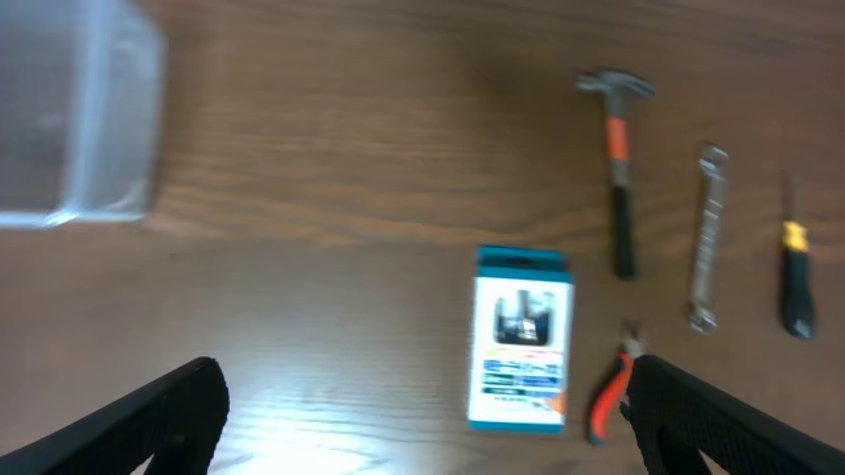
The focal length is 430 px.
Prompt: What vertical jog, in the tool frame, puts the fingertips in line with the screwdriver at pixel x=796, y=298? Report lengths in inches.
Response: 5.2 in down.

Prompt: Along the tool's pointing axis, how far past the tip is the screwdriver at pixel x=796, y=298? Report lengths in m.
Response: 0.245 m.

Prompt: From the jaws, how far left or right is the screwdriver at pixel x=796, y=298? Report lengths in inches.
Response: 12.9 in right.

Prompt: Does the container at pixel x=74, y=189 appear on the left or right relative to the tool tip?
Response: Left.

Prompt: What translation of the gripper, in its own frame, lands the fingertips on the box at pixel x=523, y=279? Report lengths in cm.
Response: 8.4 cm right; 10.7 cm down; 23.4 cm forward.

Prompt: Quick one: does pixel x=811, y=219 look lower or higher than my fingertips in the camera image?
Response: Higher.

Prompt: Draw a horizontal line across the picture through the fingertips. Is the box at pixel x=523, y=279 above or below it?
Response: Above.

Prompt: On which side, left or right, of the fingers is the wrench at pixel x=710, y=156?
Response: Right.

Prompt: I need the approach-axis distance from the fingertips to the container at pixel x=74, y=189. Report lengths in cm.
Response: 17.8 cm.

